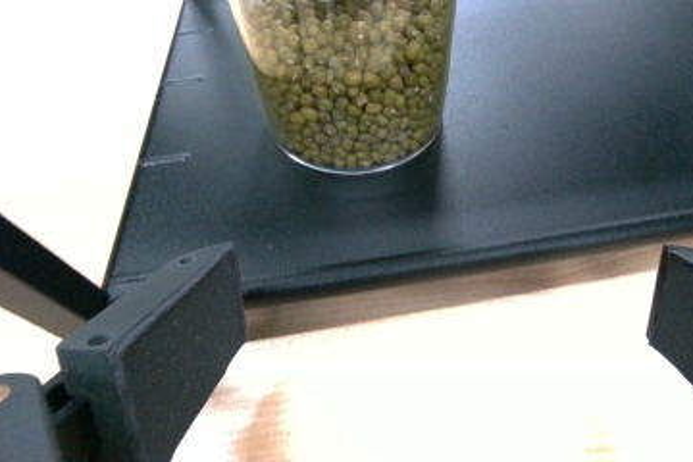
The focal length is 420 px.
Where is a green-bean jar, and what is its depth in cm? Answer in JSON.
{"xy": [343, 81], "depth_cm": 11.3}
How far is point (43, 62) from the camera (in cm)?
20.1
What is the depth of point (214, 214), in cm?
13.0
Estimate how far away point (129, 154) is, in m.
0.161
